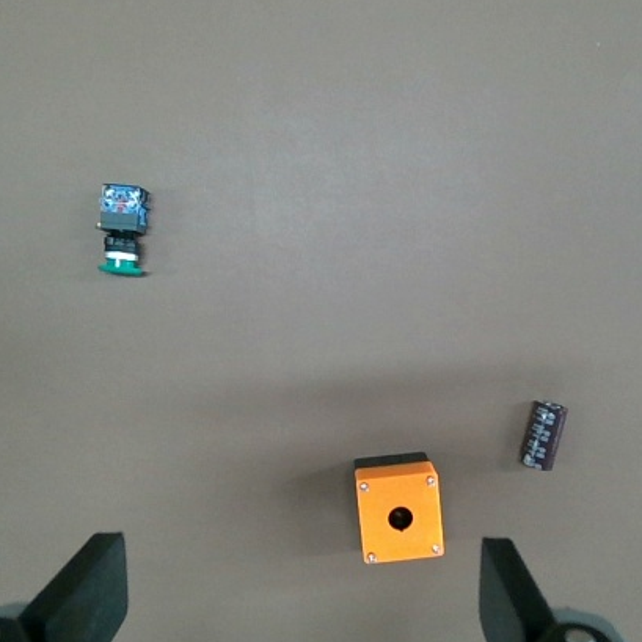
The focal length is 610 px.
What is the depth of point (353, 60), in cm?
55.3
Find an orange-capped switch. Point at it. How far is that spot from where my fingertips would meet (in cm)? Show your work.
Where the fingertips would meet: at (309, 553), depth ≈ 16.4 cm
Orange-capped switch: at (396, 485), depth ≈ 53.3 cm
Forward = object depth − fingertip depth = 53.3 − 16.4 = 36.9 cm
Right of the fingertips ≈ 5.2 cm
Down from the fingertips ≈ 7.5 cm
Total distance = √(forward² + right² + down²) = √(36.9² + 5.2² + 7.5²) = 38.0 cm
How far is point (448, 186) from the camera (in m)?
0.57
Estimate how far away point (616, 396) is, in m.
0.59
